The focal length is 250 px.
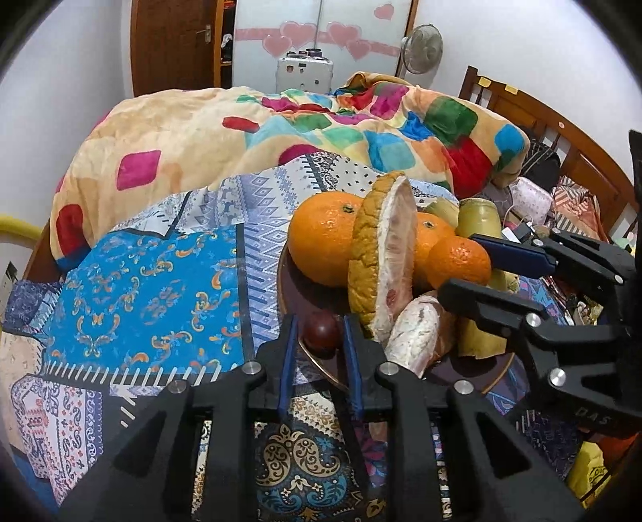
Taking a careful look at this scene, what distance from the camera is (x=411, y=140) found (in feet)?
1.70

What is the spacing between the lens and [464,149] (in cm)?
50.8

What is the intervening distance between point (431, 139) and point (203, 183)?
1.721ft

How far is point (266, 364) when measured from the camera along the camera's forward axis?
82 millimetres

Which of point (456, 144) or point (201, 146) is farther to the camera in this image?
point (456, 144)

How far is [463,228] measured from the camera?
15.1cm

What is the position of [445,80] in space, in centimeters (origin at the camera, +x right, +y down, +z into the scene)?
(88.8, -128.8, 126.2)

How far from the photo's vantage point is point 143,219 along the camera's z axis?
0.873 ft

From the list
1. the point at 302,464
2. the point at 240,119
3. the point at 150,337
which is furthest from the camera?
the point at 240,119

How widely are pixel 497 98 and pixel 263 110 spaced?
134.0 centimetres

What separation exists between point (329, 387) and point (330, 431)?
2.8cm

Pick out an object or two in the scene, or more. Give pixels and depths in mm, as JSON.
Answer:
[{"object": "large orange", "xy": [321, 241], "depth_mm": 142}, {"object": "small dark red fruit", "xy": [321, 332], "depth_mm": 122}, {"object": "dark brown plate", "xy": [287, 289], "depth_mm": 154}, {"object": "patterned blue bedspread", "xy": [141, 289], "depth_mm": 154}]

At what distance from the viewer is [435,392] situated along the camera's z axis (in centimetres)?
6.6

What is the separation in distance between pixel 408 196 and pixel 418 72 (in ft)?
6.01

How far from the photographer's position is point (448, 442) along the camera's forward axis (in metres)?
0.05

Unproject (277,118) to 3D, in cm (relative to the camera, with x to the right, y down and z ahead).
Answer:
(-9.4, -29.4, 45.0)

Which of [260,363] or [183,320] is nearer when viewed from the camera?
[260,363]

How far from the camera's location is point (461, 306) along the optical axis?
0.10 meters
